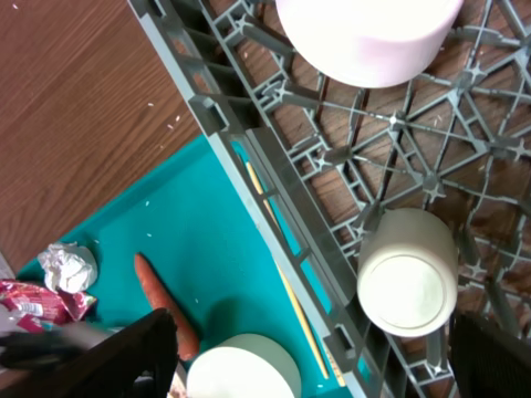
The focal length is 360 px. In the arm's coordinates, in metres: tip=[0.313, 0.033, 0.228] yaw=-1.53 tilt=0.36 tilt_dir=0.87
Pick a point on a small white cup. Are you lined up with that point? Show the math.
Small white cup: pixel (408, 250)
Going straight down, the gripper lands at: (385, 190)
Error right in the picture: about 0.022 m
Error up in the picture: about -0.016 m
Picture right, in the arm's axes = (cos(yaw), sin(yaw)) = (cos(-1.53), sin(-1.53)) = (0.041, -0.999)
Picture up, in the arm's axes = (-sin(yaw), cos(yaw)) = (0.999, 0.041)
Move = error right * picture right + error up * picture up = 0.022 * (0.041, -0.999) + (-0.016) * (0.999, 0.041) = (-0.015, -0.023) m
Target = tip + move = (0.313, 0.033) + (-0.015, -0.023) = (0.298, 0.010) m
Distance to move = sqrt((-0.015)^2 + (-0.023)^2) = 0.027 m
Lined up (within 0.02 m)? 0.027 >= 0.02, so no
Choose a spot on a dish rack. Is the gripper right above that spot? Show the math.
Dish rack: pixel (509, 171)
Going straight down, the gripper lands at: (385, 190)
Error right in the picture: about 0.095 m
Error up in the picture: about 0.019 m
Picture right, in the arm's axes = (cos(yaw), sin(yaw)) = (cos(-1.53), sin(-1.53)) = (0.041, -0.999)
Picture up, in the arm's axes = (-sin(yaw), cos(yaw)) = (0.999, 0.041)
Move = error right * picture right + error up * picture up = 0.095 * (0.041, -0.999) + 0.019 * (0.999, 0.041) = (0.023, -0.094) m
Target = tip + move = (0.313, 0.033) + (0.023, -0.094) = (0.336, -0.061) m
Distance to move = sqrt(0.023^2 + (-0.094)^2) = 0.097 m
Lined up (within 0.02 m)? 0.097 >= 0.02, so no
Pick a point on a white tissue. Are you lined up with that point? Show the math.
White tissue: pixel (66, 260)
Going straight down, the gripper lands at: (385, 190)
Error right in the picture: about -0.340 m
Error up in the picture: about -0.090 m
Picture right, in the arm's axes = (cos(yaw), sin(yaw)) = (cos(-1.53), sin(-1.53)) = (0.041, -0.999)
Picture up, in the arm's axes = (-sin(yaw), cos(yaw)) = (0.999, 0.041)
Move = error right * picture right + error up * picture up = -0.340 * (0.041, -0.999) + (-0.090) * (0.999, 0.041) = (-0.104, 0.336) m
Target = tip + move = (0.313, 0.033) + (-0.104, 0.336) = (0.209, 0.369) m
Distance to move = sqrt((-0.104)^2 + 0.336^2) = 0.352 m
Lined up (within 0.02 m)? 0.352 >= 0.02, so no
